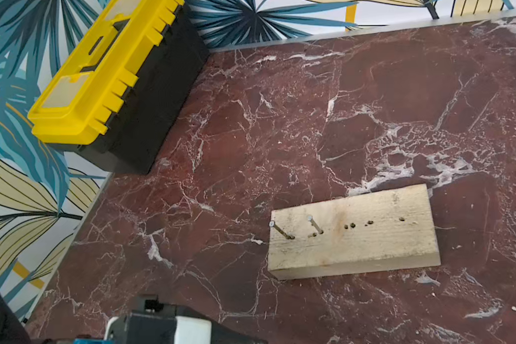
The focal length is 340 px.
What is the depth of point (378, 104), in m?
0.532
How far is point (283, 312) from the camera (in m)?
0.430
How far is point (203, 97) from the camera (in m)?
0.731
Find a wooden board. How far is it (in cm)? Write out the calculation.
Position in the image: (380, 227)
Edge pixels: (270, 239), (433, 224)
Size in pixels = sqrt((433 - 270)^2 + (239 - 224)^2) = 164 px
Real size: about 19.9 cm
Depth = focal length * real size / size in pixels = 340 * 19.9 / 164 = 41.3 cm
